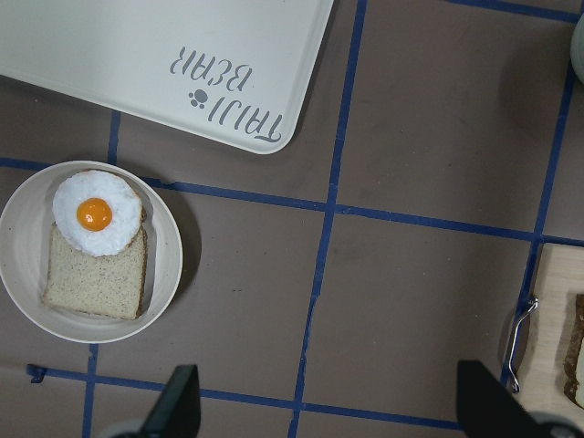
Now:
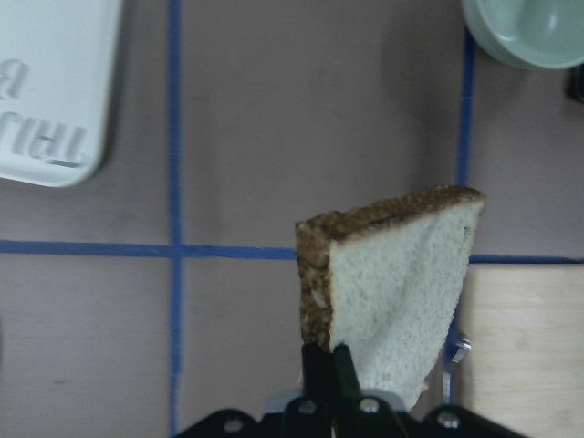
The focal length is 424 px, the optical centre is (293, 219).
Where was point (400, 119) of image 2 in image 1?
[507, 129]
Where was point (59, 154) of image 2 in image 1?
[263, 132]
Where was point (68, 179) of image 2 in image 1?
[267, 149]
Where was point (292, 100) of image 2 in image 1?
[429, 108]
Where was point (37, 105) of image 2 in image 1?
[253, 96]
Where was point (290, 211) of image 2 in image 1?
[416, 188]
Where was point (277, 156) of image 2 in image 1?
[412, 147]
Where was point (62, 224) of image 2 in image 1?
[257, 180]
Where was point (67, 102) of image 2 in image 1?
[273, 96]
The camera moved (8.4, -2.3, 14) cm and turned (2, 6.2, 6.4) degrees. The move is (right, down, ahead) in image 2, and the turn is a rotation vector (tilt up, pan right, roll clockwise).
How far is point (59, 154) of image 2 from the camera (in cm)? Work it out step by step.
Match in image 1: (263, 132)
Lens distortion: small
Without the rotation = (263, 132) rotated by (-2, -6.2, -6.4) degrees = (208, 153)
Disparity in x = 208 - 59 = 149 px
Pixels from centre = 208 - 293 = -85 px
Depth = (focal length * move right - pixels from centre * move ahead) / disparity = (424 * 8.4 - (-85) * 14) / 149 = (3561.6 - (-1190)) / 149 = 4751.6 / 149 = 31.9 cm
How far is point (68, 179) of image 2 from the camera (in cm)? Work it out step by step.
Match in image 1: (267, 149)
Lens distortion: small
Without the rotation = (267, 149) rotated by (-2, -6.2, -6.4) degrees = (214, 169)
Disparity in x = 214 - 68 = 146 px
Pixels from centre = 214 - 293 = -79 px
Depth = (focal length * move right - pixels from centre * move ahead) / disparity = (424 * 8.4 - (-79) * 14) / 146 = (3561.6 - (-1106)) / 146 = 4667.6 / 146 = 32.0 cm
